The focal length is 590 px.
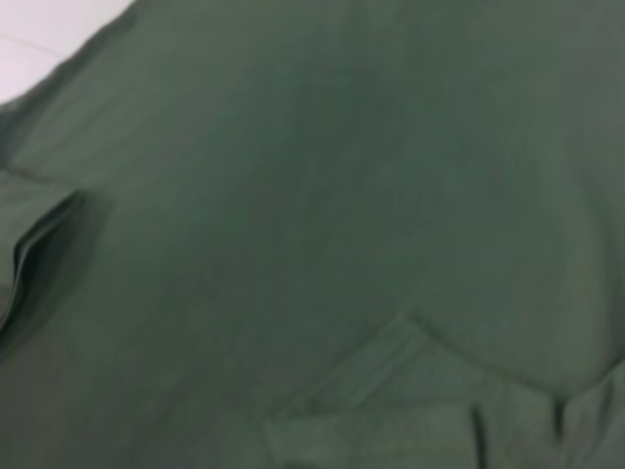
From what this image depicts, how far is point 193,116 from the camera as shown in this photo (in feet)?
1.334

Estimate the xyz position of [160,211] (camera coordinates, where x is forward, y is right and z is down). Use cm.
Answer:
(35.9, -9.5, -1.5)

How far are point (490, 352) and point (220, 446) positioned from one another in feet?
0.432

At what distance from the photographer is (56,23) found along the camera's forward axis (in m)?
0.499

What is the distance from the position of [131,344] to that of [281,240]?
3.79 inches

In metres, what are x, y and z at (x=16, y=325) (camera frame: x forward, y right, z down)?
(0.324, -0.164, 0.049)

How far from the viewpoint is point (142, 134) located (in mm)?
403

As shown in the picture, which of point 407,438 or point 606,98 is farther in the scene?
point 606,98

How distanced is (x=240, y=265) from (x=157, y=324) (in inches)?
2.11

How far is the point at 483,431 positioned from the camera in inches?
10.12

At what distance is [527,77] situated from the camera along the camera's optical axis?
0.383 metres

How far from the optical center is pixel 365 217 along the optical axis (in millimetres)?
335

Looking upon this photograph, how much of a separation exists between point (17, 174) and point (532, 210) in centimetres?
32.1

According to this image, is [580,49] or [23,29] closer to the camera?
[580,49]

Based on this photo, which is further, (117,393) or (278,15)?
(278,15)

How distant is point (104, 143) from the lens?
403 millimetres

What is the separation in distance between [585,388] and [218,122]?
27.1 centimetres

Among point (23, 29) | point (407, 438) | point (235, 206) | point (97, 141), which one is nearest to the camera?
point (407, 438)

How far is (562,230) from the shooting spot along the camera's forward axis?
0.313 m

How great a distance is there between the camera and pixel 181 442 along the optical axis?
274 millimetres

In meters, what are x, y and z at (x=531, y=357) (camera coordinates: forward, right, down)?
(0.274, 0.098, 0.056)

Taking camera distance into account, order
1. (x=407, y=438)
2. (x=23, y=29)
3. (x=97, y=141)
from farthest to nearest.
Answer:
1. (x=23, y=29)
2. (x=97, y=141)
3. (x=407, y=438)

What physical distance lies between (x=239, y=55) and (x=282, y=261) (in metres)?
0.190
